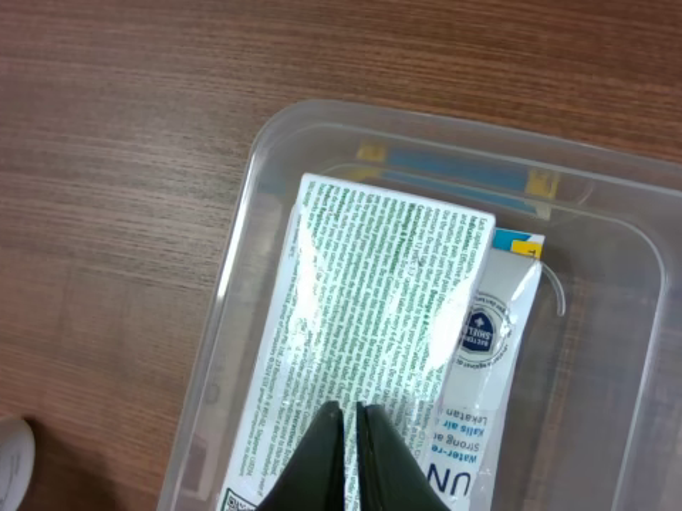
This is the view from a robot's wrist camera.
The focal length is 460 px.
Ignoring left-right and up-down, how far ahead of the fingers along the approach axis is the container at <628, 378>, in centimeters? 8.9 cm forward.
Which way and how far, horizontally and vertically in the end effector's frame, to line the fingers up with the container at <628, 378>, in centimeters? The gripper should go 11.7 cm right and 6.2 cm down.
